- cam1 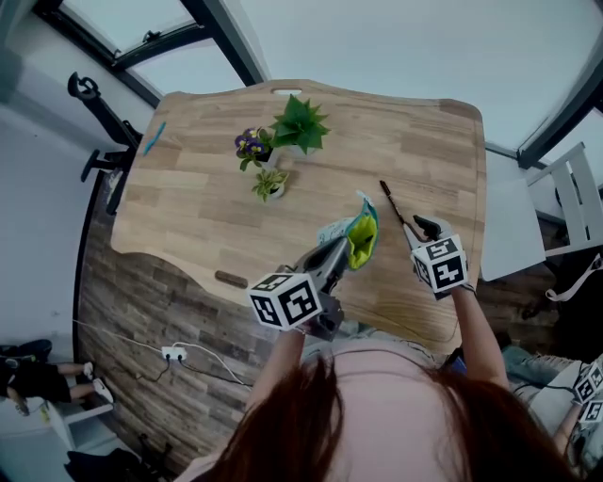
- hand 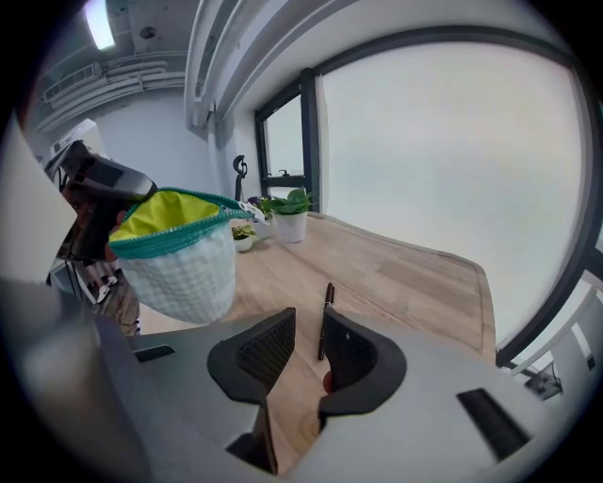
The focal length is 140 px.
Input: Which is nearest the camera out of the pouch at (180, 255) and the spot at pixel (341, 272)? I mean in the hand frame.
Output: The pouch at (180, 255)
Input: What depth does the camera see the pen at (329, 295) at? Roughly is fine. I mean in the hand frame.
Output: 25 centimeters
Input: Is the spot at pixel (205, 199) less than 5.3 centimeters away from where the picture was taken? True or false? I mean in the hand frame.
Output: False
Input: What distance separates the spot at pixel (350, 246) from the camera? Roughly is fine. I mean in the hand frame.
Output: 42 centimeters
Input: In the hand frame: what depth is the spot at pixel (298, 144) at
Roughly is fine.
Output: 112 centimeters
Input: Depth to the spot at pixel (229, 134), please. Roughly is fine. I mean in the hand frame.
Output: 145 centimeters
